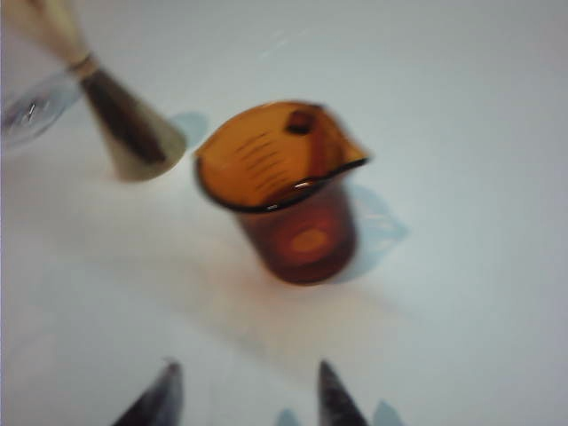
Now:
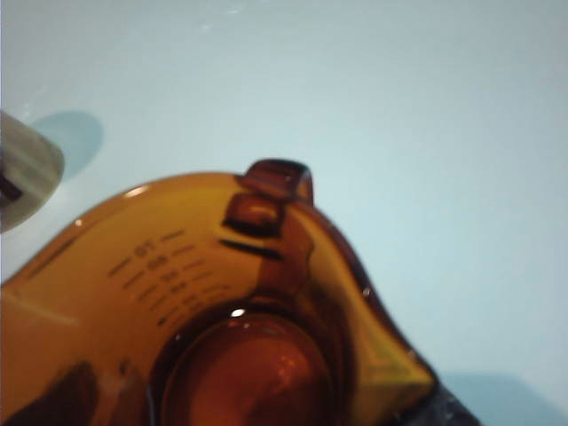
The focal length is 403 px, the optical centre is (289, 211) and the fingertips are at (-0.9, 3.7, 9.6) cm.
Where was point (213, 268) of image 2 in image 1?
[281, 157]
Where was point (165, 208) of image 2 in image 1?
[261, 121]
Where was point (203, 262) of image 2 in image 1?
[277, 152]
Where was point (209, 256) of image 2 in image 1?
[280, 149]
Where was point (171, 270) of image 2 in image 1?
[263, 155]
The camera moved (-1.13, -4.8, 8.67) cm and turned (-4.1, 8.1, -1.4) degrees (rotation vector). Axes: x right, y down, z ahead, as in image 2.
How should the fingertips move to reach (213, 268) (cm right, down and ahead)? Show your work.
In image 1: (281, 157)
Lens distortion: small
Corrected for the turn = (281, 157) rotated by (4.1, -8.1, 1.4) degrees = (225, 125)
Disparity in y = 125 - 268 = -143 px
Pixels from centre = 125 - 211 = -86 px
Depth = (focal length * move down - pixels from centre * move ahead) / disparity = (403 * (-4.8) - (-86) * 8.67) / (-143) = (-1934.4 - (-745.62)) / (-143) = -1188.78 / (-143) = 8.3 cm
Right of the camera = (x - centre x) * depth / focal length = (213 - 289) * 8.3 / 403 = -1.6 cm
Down from the camera = (y - centre y) * depth / focal length = (268 - 211) * 8.3 / 403 = 1.2 cm
Offset = (right, down, depth) - fingertips = (-1.6, 1.2, 8.3) - (-0.9, 3.7, 9.6) = (-0.7, -2.5, -1.3) cm
Would the fingertips close on that exact spot? no
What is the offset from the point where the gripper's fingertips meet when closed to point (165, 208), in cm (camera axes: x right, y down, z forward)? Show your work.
In image 1: (261, 121)
Lens distortion: small
Corrected for the turn = (261, 121) rotated by (4.1, -8.1, 1.4) degrees = (204, 87)
Disparity in y = 87 - 208 = -121 px
Pixels from centre = 87 - 211 = -124 px
Depth = (focal length * move down - pixels from centre * move ahead) / disparity = (403 * (-4.8) - (-124) * 8.67) / (-121) = (-1934.4 - (-1075.08)) / (-121) = -859.32 / (-121) = 7.1 cm
Right of the camera = (x - centre x) * depth / focal length = (165 - 289) * 7.1 / 403 = -2.2 cm
Down from the camera = (y - centre y) * depth / focal length = (208 - 211) * 7.1 / 403 = -0.1 cm
Offset = (right, down, depth) - fingertips = (-2.2, -0.1, 7.1) - (-0.9, 3.7, 9.6) = (-1.3, -3.8, -2.5) cm
Would the fingertips close on that exact spot? no
